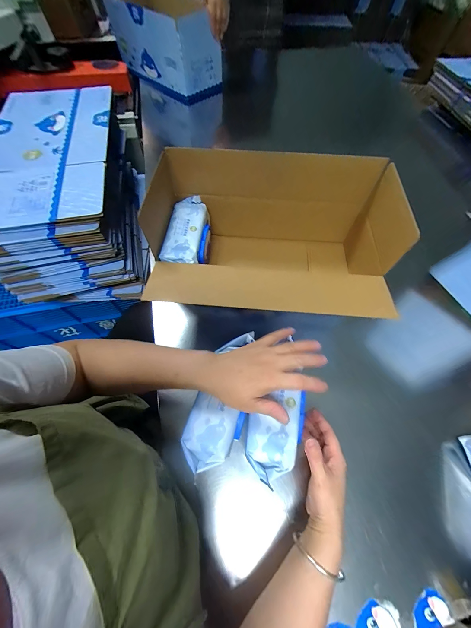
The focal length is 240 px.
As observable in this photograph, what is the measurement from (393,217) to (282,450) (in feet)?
1.48

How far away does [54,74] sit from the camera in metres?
1.01

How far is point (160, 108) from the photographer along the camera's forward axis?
1096 millimetres

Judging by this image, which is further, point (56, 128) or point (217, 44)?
point (217, 44)

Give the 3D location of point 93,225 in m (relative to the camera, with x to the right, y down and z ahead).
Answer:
(-0.326, -0.203, 0.551)

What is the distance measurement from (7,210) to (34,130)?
1.294 ft

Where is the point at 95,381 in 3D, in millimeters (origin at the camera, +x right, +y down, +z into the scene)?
(-192, 93, 330)

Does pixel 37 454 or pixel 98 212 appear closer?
pixel 37 454

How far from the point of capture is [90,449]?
0.715 ft

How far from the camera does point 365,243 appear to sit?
0.51m

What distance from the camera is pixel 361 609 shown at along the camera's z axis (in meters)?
0.33

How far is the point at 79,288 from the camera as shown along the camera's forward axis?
2.338 feet

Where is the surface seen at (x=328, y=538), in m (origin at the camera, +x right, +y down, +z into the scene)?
(0.113, 0.273, 0.292)

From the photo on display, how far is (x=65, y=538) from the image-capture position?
17.2cm

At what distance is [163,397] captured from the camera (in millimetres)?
494

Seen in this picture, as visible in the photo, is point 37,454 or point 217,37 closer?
point 37,454

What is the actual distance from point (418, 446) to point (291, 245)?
2.309 ft

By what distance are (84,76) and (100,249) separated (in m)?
1.10

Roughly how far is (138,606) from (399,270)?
140.6 cm

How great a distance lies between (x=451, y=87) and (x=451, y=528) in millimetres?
1368

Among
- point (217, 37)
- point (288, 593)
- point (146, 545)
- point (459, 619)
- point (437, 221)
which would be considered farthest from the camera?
point (437, 221)

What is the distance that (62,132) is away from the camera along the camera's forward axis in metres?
0.68

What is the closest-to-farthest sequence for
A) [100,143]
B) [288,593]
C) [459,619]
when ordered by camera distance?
[288,593], [459,619], [100,143]
